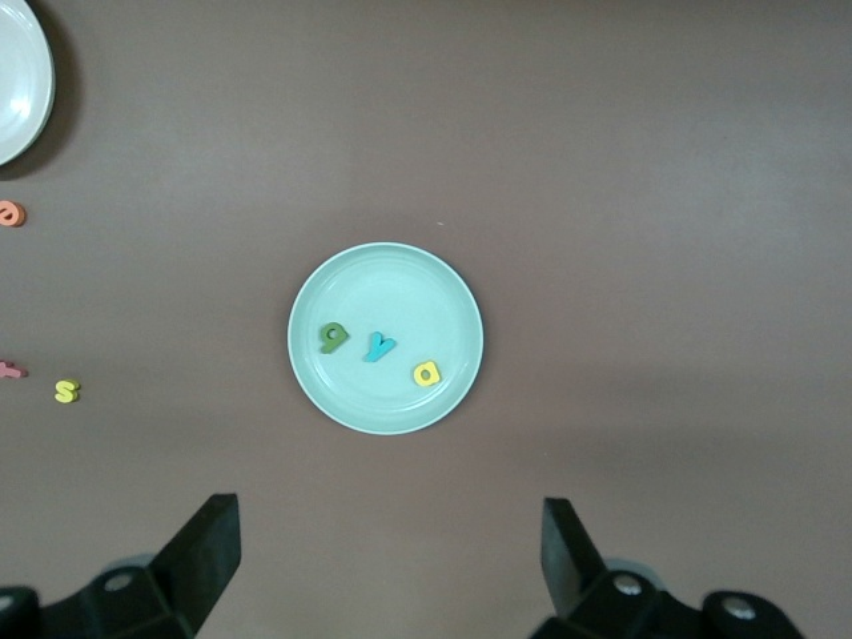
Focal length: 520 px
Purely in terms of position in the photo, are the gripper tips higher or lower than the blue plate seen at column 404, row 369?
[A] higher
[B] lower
[B]
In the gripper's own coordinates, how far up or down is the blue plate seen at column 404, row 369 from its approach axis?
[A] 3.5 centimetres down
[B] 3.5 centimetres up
[A]
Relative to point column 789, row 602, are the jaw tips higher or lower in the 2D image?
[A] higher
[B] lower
[A]
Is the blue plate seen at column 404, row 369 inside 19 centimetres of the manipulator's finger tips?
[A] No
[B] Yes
[A]
